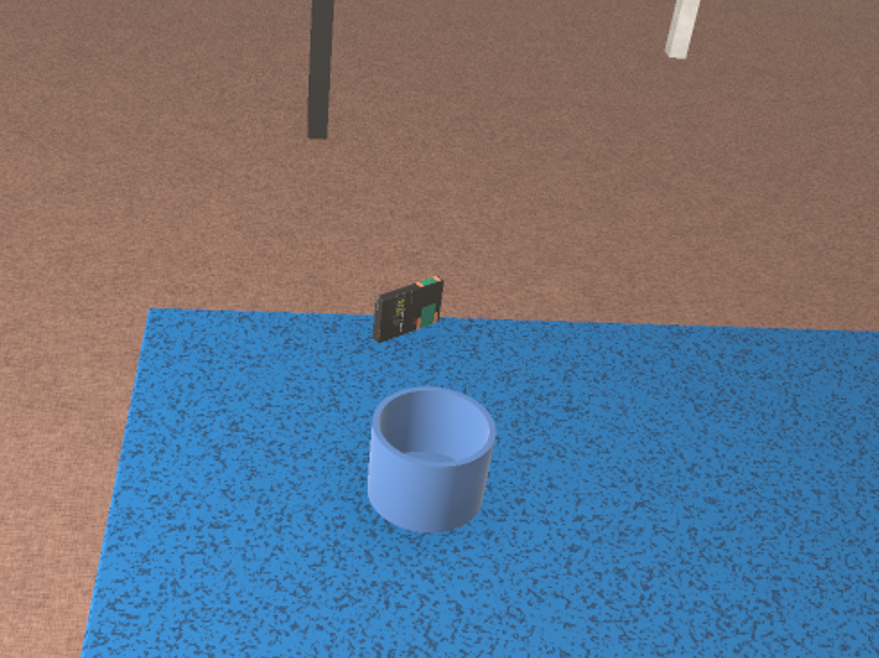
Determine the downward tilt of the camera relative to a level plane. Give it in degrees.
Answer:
34
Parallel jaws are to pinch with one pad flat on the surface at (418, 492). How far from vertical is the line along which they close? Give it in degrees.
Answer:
89
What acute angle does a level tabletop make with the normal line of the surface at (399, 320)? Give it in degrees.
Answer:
0
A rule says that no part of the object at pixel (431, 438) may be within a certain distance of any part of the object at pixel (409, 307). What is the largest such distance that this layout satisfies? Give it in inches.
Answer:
4.7
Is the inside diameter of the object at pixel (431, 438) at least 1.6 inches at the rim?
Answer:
Yes
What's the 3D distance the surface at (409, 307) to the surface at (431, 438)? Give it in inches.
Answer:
5.4
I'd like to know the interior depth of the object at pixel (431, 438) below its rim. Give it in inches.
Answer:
1.9
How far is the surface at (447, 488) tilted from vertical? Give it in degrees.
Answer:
1
